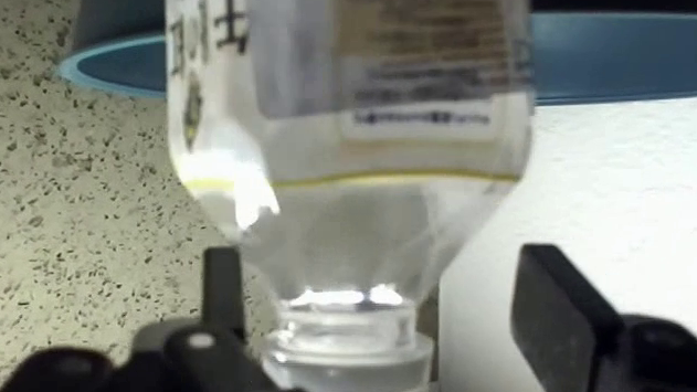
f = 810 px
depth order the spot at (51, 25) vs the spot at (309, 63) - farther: spot at (51, 25)
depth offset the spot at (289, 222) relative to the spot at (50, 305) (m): -0.24
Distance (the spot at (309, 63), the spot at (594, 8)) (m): 0.08
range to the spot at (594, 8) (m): 0.19
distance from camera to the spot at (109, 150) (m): 0.40
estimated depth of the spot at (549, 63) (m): 0.44
